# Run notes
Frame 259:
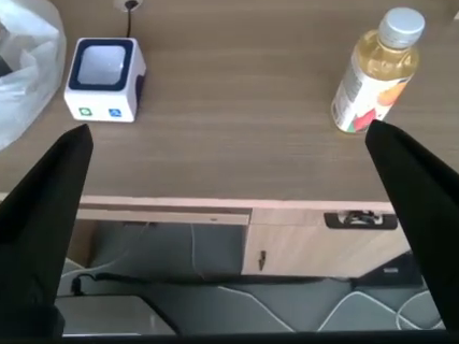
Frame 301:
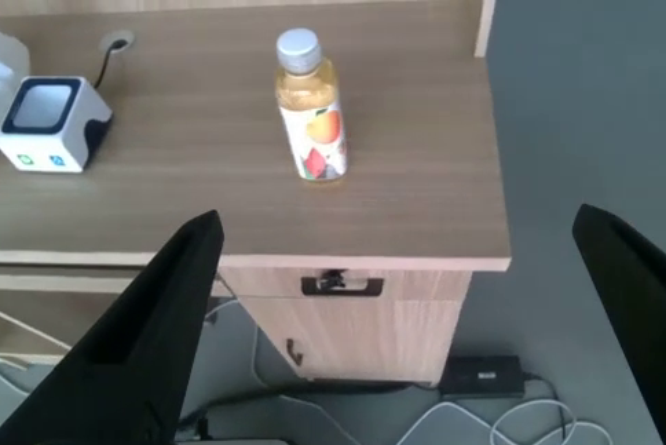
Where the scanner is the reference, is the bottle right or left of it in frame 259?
Right.
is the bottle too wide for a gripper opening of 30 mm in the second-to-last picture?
Yes.
